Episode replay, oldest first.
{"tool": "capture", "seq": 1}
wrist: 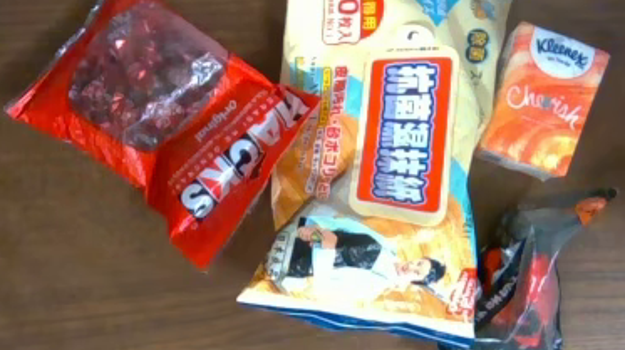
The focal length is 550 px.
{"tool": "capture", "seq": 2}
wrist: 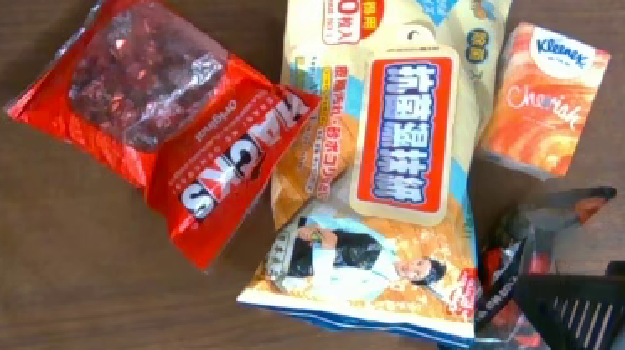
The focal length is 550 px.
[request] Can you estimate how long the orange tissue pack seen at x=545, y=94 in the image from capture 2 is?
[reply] roughly 7.8 centimetres
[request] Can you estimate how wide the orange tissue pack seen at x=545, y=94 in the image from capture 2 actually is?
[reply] roughly 5.2 centimetres
